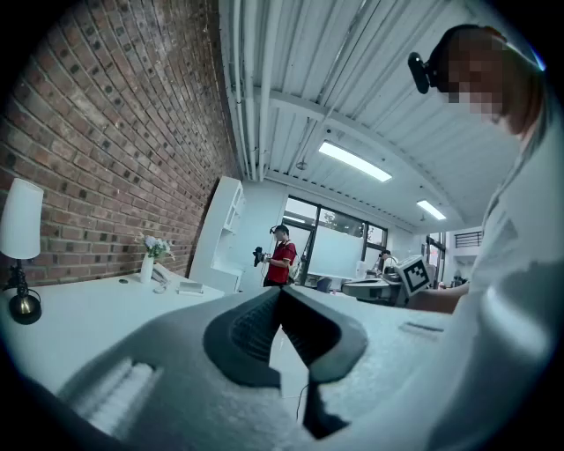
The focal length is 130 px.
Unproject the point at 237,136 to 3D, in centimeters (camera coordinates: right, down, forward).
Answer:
(-65.6, -128.9, 172.9)

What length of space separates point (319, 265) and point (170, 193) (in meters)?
3.38

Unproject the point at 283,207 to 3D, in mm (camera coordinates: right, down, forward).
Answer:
(41, -357, 3135)

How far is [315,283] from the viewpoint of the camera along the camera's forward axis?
10.608 ft

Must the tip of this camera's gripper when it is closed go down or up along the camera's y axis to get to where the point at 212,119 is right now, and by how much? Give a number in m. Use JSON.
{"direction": "up", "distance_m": 1.075}

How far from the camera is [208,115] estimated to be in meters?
0.94

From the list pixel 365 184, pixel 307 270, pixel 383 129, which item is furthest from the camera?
pixel 307 270

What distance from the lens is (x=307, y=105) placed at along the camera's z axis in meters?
1.23

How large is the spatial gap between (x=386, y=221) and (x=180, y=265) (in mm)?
5248

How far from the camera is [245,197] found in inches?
117.91

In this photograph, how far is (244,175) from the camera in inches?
119.94

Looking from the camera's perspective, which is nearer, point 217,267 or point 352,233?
point 217,267

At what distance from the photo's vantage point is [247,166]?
96.36 inches

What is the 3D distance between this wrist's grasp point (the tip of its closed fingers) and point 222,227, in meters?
1.62

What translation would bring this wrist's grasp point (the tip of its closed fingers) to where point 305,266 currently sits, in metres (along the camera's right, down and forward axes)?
(0.598, 1.073, 3.162)

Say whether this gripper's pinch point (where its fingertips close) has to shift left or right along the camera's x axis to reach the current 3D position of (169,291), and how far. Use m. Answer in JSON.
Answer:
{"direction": "left", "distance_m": 0.710}

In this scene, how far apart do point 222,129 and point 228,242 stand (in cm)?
171.7

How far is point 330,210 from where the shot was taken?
3.61 metres

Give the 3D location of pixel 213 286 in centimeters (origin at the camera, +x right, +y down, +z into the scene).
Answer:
(-82.7, 78.7, 143.1)

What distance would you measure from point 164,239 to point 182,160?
2.225ft

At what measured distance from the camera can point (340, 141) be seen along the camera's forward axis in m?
1.76

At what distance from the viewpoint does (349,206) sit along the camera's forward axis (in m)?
3.43

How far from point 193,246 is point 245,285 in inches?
66.83

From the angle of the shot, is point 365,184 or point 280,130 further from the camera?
point 365,184

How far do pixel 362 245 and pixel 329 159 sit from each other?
2.80 metres

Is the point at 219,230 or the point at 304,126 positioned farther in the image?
the point at 304,126

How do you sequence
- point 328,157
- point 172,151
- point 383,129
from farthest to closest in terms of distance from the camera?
point 328,157 → point 383,129 → point 172,151
